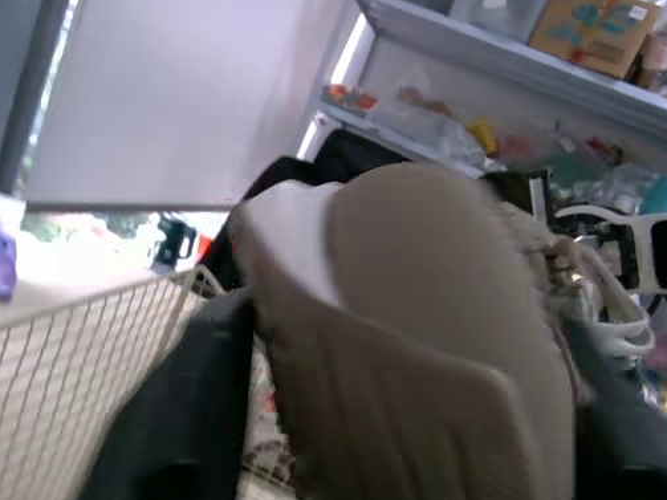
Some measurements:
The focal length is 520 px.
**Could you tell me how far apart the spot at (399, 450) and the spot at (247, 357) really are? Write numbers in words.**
Twenty-nine millimetres.

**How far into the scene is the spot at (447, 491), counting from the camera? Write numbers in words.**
Sixty millimetres.

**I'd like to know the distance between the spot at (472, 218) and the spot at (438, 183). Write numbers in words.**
Eight millimetres.

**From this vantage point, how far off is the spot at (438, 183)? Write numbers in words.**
Seventy-six millimetres.

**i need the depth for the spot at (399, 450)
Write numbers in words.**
Sixty-two millimetres.

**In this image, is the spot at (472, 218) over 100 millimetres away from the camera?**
No.

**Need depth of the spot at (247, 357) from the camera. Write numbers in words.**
Eighty millimetres.

